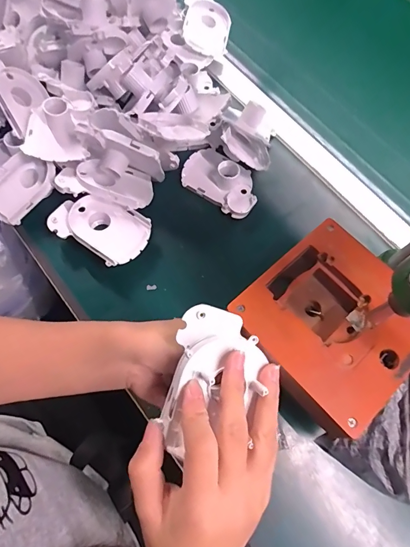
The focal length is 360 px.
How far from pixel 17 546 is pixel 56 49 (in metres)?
0.500

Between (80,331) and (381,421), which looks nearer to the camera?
(80,331)

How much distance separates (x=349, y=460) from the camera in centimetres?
33.6

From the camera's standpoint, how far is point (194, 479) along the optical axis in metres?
0.194

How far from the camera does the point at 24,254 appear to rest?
497 millimetres

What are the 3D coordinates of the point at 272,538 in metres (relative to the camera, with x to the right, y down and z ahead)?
(0.060, 0.238, 0.322)

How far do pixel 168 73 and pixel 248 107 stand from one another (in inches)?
5.04

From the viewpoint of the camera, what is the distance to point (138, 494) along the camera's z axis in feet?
0.702

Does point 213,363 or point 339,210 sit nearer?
point 213,363

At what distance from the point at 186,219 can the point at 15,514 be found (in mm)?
313

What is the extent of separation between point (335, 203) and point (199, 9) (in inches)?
13.25

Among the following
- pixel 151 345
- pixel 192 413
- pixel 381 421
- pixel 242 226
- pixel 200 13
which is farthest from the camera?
pixel 200 13

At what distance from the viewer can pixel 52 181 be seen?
15.85 inches

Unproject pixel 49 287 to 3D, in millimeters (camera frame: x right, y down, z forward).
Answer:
(-218, 20, 512)

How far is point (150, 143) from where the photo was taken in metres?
0.416

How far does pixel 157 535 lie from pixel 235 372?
10.1cm

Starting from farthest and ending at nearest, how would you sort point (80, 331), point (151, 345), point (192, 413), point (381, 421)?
point (381, 421), point (80, 331), point (151, 345), point (192, 413)

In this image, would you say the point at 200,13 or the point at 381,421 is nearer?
the point at 381,421

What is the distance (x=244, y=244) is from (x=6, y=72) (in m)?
0.336

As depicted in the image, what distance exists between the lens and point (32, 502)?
261mm

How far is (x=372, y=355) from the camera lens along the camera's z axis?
0.318 m

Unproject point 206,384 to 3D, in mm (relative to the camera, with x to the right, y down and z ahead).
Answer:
(1, 72, 233)

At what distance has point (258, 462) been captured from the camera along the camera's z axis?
22.0 centimetres
